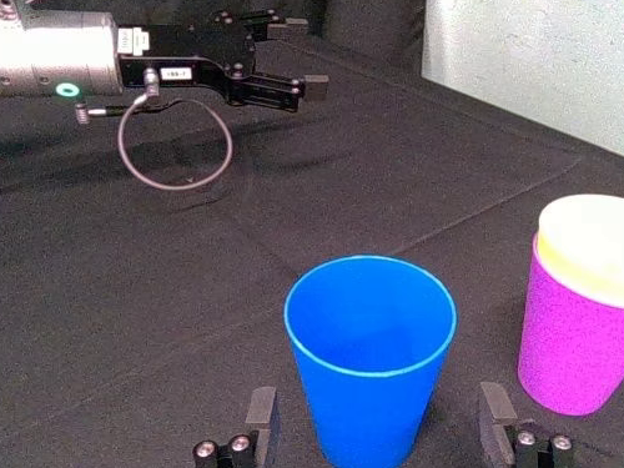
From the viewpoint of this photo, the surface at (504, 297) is 30.2 cm away.
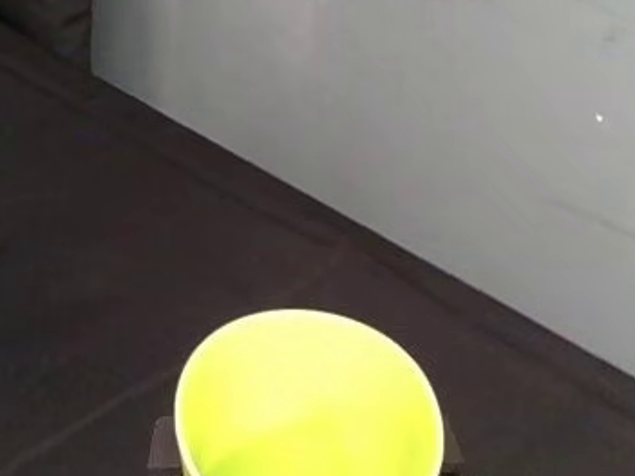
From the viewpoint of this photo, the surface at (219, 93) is 96.7 cm away.
